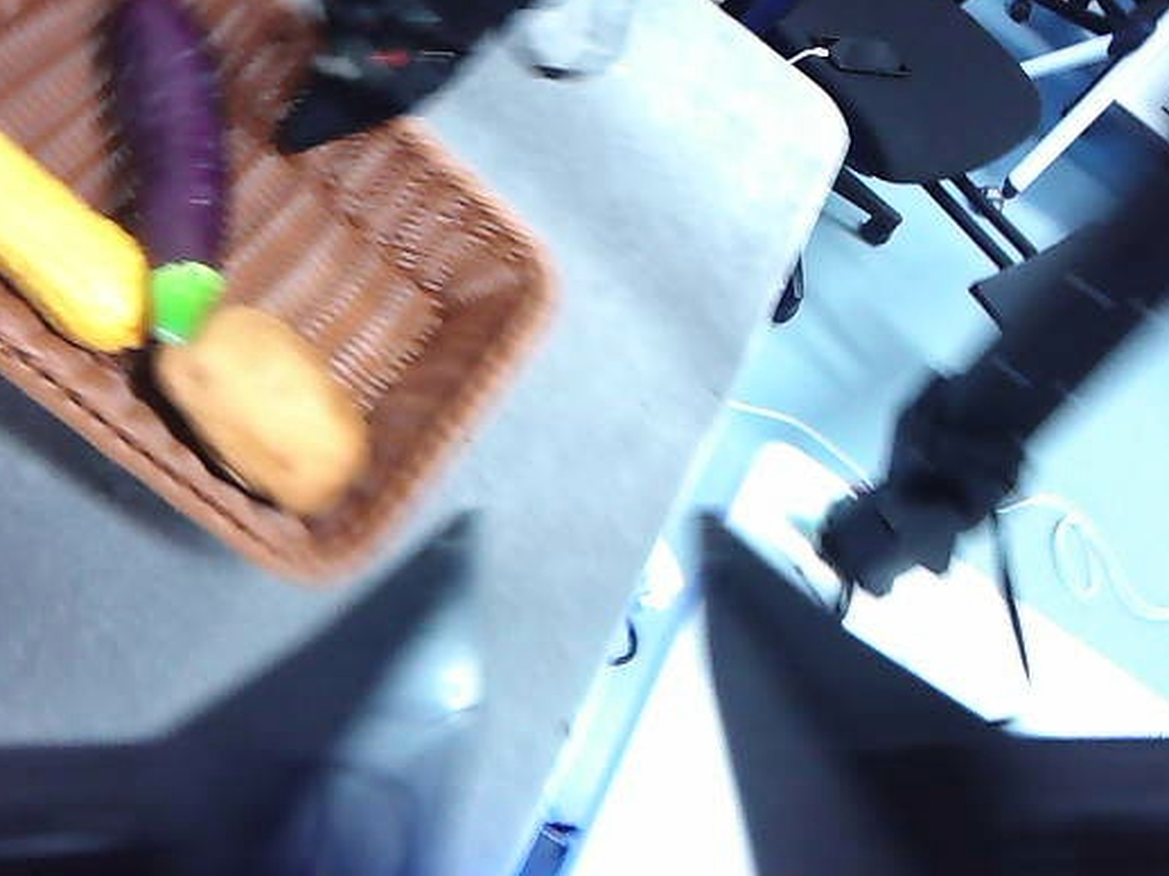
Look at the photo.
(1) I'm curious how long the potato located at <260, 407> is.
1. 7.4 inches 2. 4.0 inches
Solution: 2. 4.0 inches
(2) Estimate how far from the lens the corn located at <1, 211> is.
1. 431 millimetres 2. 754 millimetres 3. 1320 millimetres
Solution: 1. 431 millimetres
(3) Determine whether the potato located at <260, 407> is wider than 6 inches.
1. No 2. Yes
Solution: 1. No
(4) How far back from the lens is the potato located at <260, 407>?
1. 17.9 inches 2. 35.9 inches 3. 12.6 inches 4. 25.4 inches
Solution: 1. 17.9 inches
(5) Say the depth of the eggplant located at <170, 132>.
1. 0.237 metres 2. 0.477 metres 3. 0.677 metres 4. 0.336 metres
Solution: 2. 0.477 metres
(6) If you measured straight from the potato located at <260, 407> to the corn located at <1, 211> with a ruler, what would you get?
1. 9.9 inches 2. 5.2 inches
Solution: 2. 5.2 inches
